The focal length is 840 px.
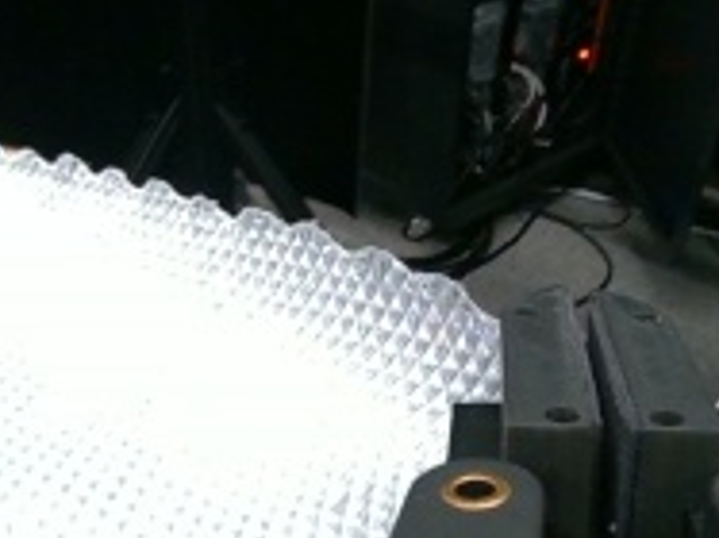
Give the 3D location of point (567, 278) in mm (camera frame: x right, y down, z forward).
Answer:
(422, 18, 1655)

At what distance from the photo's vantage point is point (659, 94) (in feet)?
5.287

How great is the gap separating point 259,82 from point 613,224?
82.0cm

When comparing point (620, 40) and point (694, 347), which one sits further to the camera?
point (620, 40)

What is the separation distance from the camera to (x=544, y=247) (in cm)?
175.3

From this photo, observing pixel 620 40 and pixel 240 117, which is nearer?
pixel 240 117

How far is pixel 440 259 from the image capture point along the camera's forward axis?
168.8cm

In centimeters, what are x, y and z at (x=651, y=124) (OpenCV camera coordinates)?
(59.3, -29.5, 164.5)

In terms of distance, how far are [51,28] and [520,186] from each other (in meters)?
0.910

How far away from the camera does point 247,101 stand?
1.633 m

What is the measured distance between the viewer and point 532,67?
70.68 inches

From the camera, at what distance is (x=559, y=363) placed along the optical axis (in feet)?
0.282

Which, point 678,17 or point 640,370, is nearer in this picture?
point 640,370

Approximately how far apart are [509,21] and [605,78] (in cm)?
33.7

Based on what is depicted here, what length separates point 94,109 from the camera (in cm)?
145.7

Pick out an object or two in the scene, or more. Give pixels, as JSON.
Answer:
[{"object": "cloth", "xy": [24, 393]}]

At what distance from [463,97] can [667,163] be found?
411 millimetres

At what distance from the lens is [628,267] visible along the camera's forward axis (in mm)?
1695
